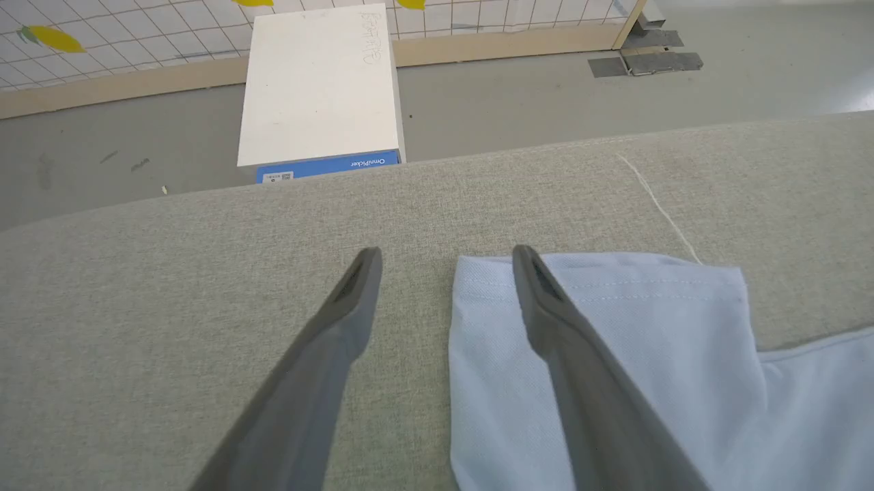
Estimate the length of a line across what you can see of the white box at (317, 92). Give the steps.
Actual size ≈ 22.8 cm
Endpoints: (244, 101), (396, 83)
Size in pixels = √((396 − 244)² + (101 − 83)²) = 153 px
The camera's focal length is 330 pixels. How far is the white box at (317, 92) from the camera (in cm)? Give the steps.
Depth = focal length × actual size / size in pixels = 330 × 22.8 / 153 = 49.2 cm
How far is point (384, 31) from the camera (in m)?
0.53
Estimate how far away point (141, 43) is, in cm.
55.9
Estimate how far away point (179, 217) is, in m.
0.20
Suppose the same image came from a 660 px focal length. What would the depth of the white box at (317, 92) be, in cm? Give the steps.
Depth = focal length × actual size / size in pixels = 660 × 22.8 / 153 = 98.4 cm
